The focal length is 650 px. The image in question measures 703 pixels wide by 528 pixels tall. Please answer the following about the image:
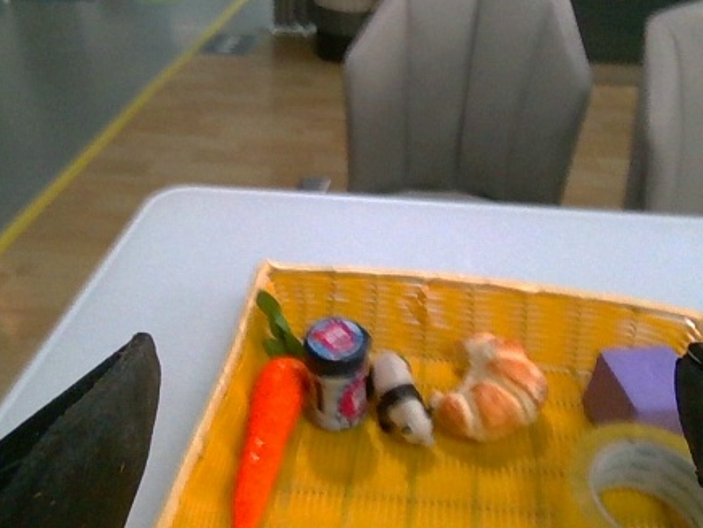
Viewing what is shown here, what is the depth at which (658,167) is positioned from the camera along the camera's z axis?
0.974m

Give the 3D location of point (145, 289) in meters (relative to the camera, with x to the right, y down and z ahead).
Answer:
(-0.215, 0.026, 0.675)

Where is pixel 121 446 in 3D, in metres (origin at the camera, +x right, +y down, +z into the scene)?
(-0.031, 0.025, 0.088)

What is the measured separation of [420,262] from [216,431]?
13.60 inches

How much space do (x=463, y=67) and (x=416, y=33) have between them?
0.312 ft

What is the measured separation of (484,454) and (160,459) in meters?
0.244

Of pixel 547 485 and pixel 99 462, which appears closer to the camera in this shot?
pixel 99 462

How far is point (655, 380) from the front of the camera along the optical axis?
47.1 cm

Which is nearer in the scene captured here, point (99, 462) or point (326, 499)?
point (99, 462)

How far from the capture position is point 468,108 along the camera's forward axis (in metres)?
1.067

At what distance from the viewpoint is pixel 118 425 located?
0.087 m

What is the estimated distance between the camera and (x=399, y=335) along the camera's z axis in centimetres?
57.0

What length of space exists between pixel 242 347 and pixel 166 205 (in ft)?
1.258

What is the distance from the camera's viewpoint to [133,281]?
68.8 centimetres

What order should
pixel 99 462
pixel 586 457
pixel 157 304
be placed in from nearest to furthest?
1. pixel 99 462
2. pixel 586 457
3. pixel 157 304

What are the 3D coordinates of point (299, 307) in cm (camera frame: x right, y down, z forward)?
(-4.6, 3.8, 57.2)

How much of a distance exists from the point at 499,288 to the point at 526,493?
0.169m

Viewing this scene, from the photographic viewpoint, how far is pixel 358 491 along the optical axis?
0.463m

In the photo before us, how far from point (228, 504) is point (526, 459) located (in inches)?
8.64

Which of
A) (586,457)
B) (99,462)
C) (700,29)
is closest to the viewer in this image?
(99,462)

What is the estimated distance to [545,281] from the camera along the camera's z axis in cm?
68.4

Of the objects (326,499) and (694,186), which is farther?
(694,186)

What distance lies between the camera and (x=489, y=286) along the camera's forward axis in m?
0.558
